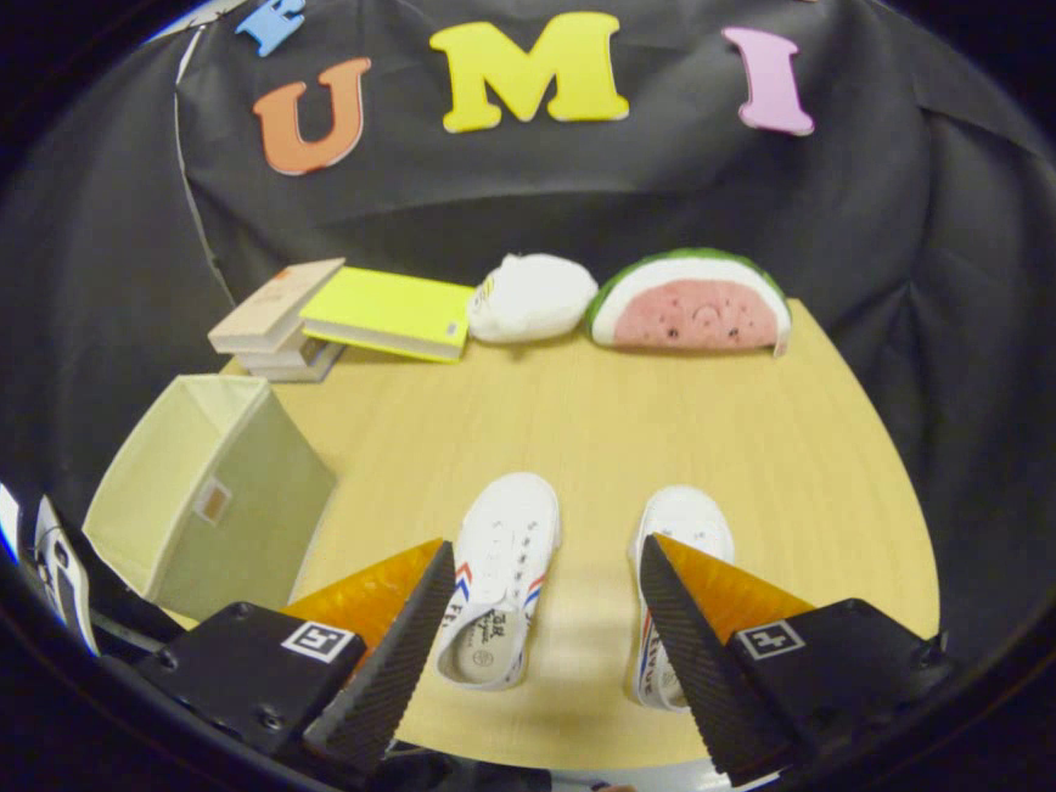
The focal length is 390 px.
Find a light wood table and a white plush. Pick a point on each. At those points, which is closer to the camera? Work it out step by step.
Light wood table: at (807, 459), depth ≈ 34.8 cm
White plush: at (532, 298), depth ≈ 51.4 cm
Compare the depths: 34.8 < 51.4
Closer to the camera: light wood table
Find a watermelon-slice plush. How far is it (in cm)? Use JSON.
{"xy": [691, 301], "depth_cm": 47.1}
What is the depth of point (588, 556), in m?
0.303
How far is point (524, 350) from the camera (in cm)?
56.6
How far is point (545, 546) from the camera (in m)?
0.275
